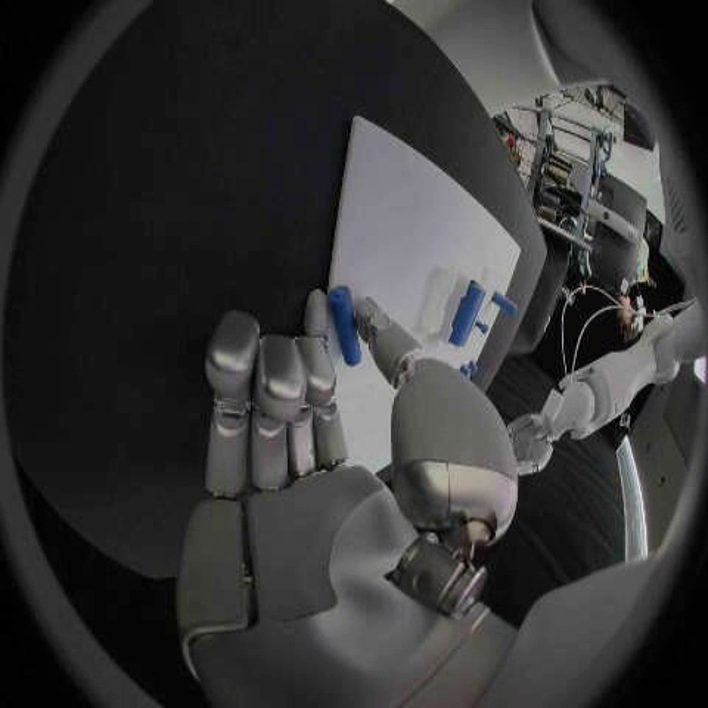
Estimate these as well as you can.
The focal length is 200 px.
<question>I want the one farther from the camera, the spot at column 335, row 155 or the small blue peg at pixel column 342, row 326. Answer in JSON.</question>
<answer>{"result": "small blue peg at pixel column 342, row 326"}</answer>
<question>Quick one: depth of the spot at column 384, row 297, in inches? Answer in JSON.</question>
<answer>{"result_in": 6.4}</answer>
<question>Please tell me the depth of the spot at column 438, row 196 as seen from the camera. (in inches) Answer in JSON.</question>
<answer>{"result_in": 5.5}</answer>
